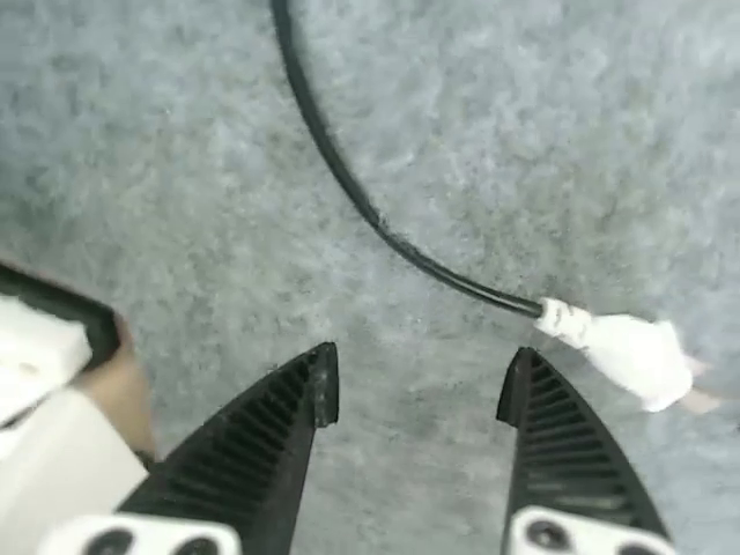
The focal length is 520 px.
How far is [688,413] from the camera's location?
0.161 metres

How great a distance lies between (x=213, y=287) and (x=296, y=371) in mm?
34

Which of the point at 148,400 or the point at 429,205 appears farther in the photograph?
the point at 148,400

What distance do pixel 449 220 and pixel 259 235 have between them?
0.153ft

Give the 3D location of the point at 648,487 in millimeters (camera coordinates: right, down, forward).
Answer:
(89, 70, 174)

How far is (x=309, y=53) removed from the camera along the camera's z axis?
0.362 ft

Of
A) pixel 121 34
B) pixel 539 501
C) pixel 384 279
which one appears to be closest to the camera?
pixel 539 501

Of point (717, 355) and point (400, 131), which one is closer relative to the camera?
point (400, 131)

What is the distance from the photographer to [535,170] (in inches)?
4.89

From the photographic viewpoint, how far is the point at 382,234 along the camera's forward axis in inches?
5.08

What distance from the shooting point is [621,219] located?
0.429 ft

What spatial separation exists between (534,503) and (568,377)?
0.077m

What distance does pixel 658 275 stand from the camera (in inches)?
5.46

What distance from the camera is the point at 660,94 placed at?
0.387ft

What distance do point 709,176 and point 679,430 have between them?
3.24 inches

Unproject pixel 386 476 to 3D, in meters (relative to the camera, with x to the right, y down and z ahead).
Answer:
(0.002, 0.063, 0.165)

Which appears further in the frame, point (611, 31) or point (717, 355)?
point (717, 355)

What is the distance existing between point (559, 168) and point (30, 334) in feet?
0.439

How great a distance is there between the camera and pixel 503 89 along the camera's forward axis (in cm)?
11.6

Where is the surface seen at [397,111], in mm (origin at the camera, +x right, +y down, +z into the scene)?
(3, -37, 116)

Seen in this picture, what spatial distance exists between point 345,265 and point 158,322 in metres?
0.050

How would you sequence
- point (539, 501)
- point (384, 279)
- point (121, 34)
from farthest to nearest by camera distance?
point (384, 279)
point (121, 34)
point (539, 501)

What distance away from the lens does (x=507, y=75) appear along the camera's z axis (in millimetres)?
114
